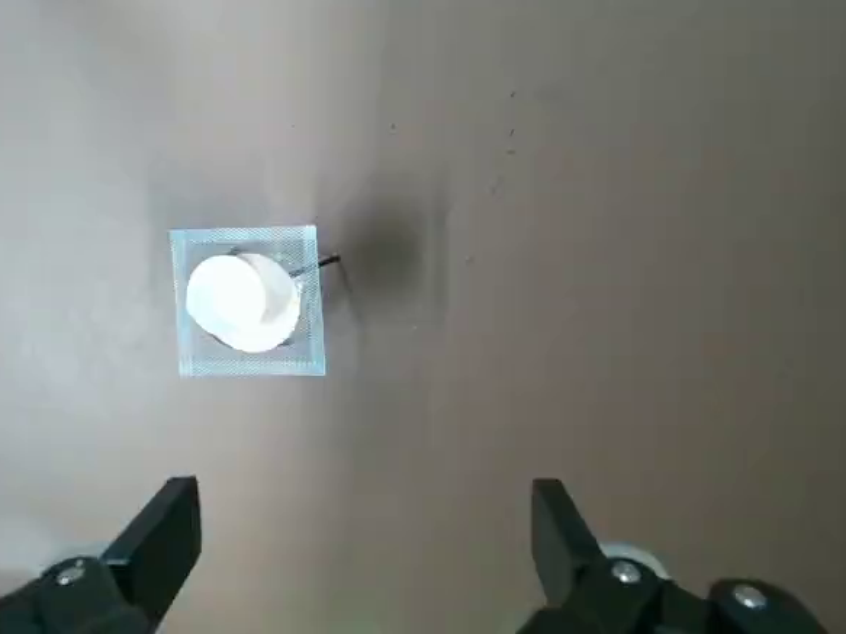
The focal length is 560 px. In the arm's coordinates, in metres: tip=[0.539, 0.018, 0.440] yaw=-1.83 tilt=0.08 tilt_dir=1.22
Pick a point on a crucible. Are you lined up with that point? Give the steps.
Crucible: at (244, 302)
Spot straight below the gripper: (427, 295)
Offset right in the image: about -0.141 m
Offset up in the image: about 0.011 m
Image right, in the arm's axes = (cos(yaw), sin(yaw)) = (cos(-1.83), sin(-1.83)) = (-0.256, -0.967)
Image up, in the arm's axes = (-sin(yaw), cos(yaw)) = (0.967, -0.256)
Move = offset right * image right + offset up * image up = -0.141 * (-0.256, -0.967) + 0.011 * (0.967, -0.256) = (0.047, 0.134) m
Target = tip + move = (0.539, 0.018) + (0.047, 0.134) = (0.586, 0.152) m
Distance to move = sqrt(0.047^2 + 0.134^2) = 0.142 m
Lined up (within 0.02 m)? 0.142 >= 0.02, so no
